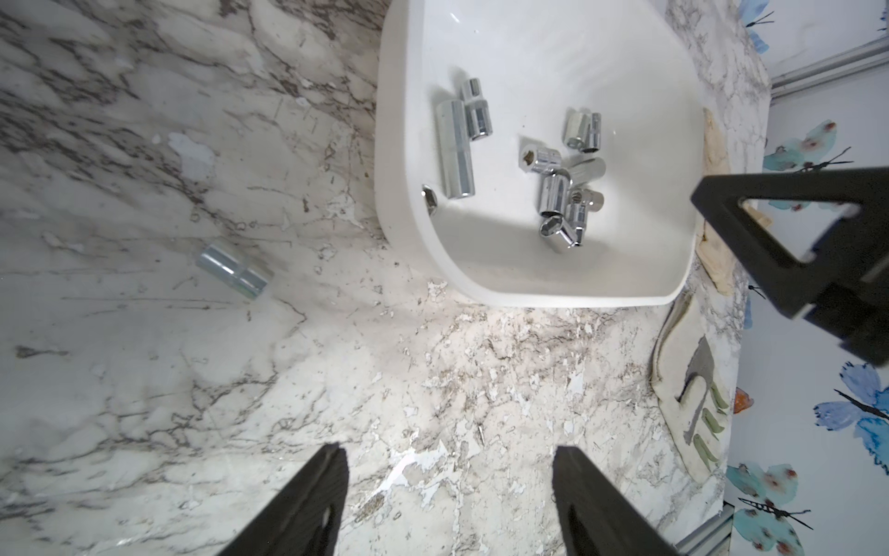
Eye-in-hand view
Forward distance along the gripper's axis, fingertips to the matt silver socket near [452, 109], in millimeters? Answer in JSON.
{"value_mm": 134}
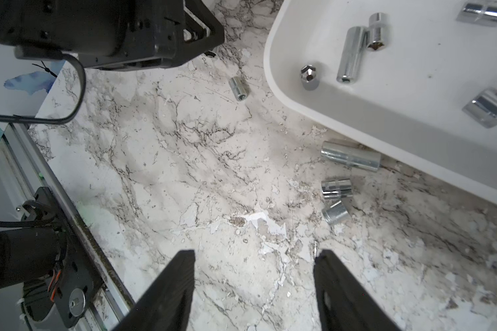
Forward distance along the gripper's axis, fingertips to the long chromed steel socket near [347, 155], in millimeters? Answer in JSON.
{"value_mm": 105}
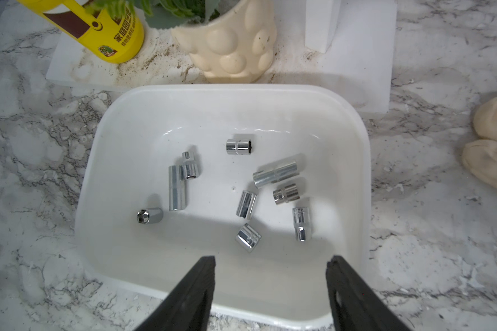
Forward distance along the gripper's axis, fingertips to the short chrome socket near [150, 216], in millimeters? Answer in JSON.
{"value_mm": 98}
